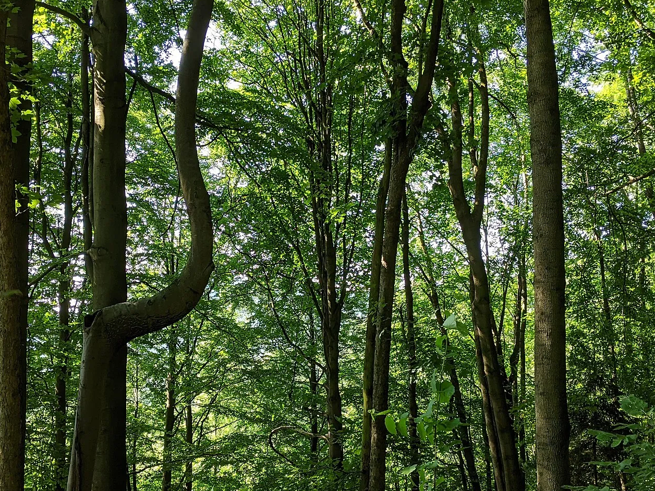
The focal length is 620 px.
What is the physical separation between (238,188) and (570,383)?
8551 mm

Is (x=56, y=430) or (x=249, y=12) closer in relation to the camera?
(x=56, y=430)

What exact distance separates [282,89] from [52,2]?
352 centimetres

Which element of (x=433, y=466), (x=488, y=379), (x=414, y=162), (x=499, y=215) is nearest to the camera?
(x=433, y=466)

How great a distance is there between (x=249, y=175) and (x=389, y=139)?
1782mm

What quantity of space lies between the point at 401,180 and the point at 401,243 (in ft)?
22.5

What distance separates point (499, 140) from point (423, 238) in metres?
3.87

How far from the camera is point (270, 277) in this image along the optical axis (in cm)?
879

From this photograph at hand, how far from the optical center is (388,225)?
500cm

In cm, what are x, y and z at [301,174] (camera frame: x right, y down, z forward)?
(-36, -95, 854)

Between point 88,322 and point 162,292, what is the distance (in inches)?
16.6

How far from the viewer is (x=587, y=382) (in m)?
13.4

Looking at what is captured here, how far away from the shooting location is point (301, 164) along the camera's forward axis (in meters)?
7.97

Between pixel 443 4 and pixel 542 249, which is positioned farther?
pixel 443 4

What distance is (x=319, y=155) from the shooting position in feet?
30.4

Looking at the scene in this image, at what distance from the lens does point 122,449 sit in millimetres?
3614

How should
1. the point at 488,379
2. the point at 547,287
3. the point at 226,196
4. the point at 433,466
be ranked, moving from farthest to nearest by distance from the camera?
1. the point at 226,196
2. the point at 488,379
3. the point at 547,287
4. the point at 433,466

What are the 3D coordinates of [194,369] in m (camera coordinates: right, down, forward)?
(-2.99, 2.79, 13.67)

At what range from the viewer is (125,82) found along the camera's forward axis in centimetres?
395

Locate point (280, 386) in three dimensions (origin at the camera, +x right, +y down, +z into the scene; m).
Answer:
(-0.97, 2.88, 12.45)

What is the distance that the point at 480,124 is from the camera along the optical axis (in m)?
13.3

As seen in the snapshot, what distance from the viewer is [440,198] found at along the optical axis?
28.6ft

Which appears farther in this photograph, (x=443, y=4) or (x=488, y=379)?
(x=488, y=379)
